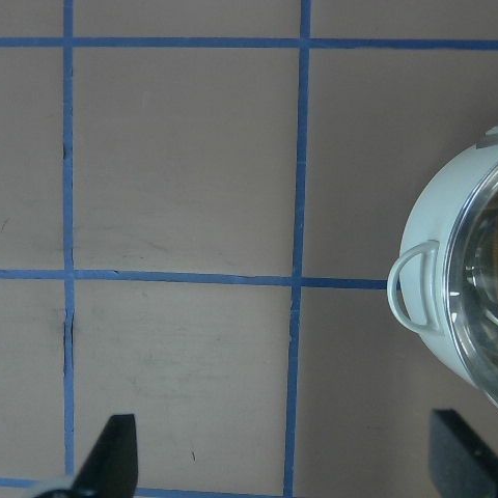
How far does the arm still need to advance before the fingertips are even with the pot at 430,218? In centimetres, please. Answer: Approximately 24.3cm
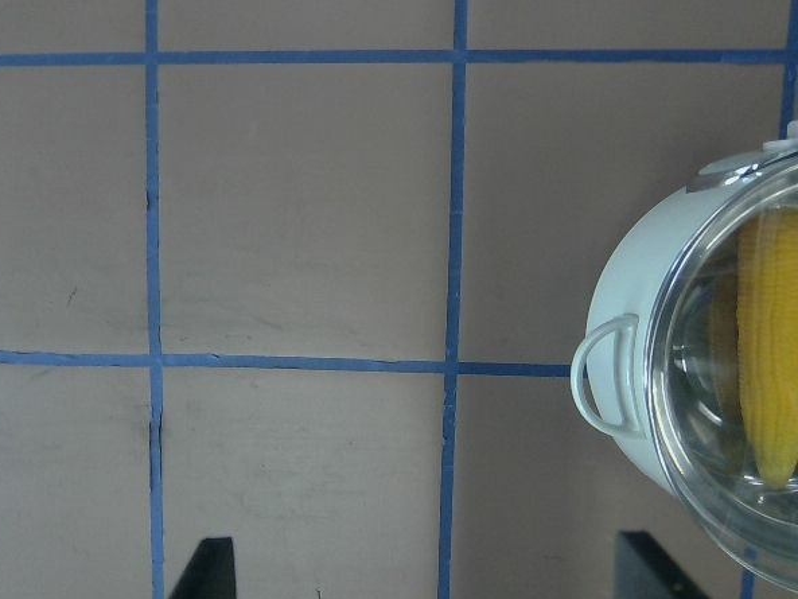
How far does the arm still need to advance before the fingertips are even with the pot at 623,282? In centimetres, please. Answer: Approximately 24.6cm
